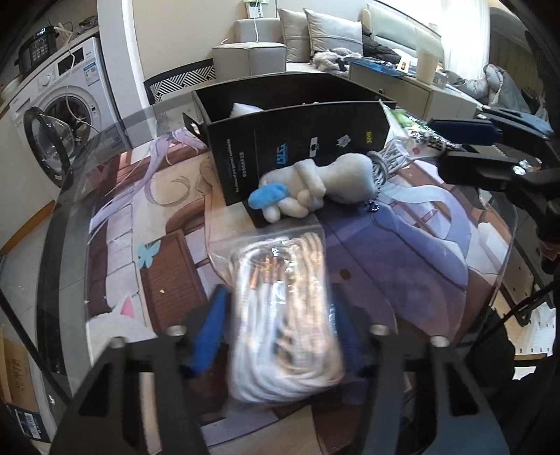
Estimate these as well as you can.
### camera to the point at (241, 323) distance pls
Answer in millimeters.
Around 95 millimeters.

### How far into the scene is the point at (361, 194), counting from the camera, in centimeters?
It's roughly 15.2 centimeters from the lens.

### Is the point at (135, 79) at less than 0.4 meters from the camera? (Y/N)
N

